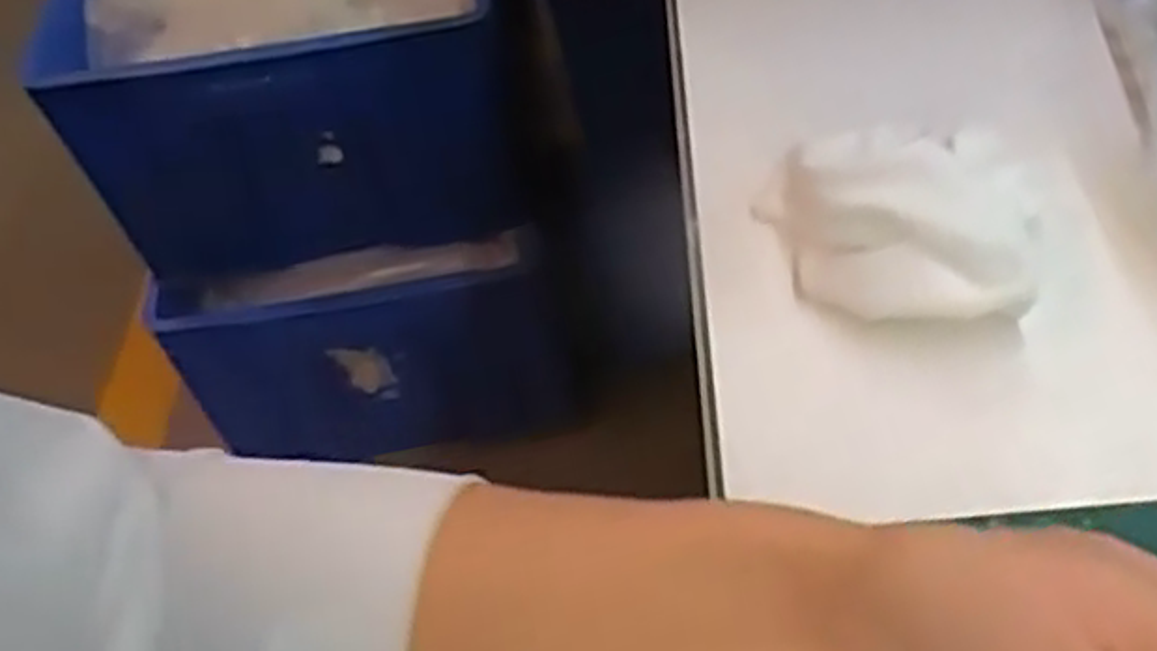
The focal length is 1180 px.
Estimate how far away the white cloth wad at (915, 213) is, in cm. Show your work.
Edges: (754, 213), (1039, 213)
True span: about 9.1 cm
Apparent span = 1039 - 754 = 285 px
Depth = focal length * true span / apparent span = 1180 * 9.1 / 285 = 37.7 cm
